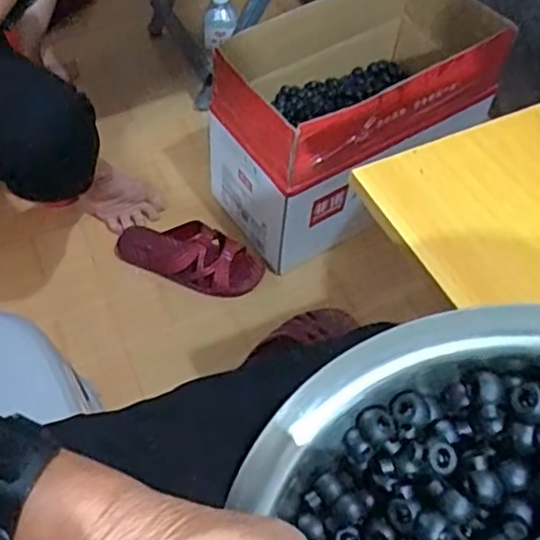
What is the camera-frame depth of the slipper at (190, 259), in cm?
102.4
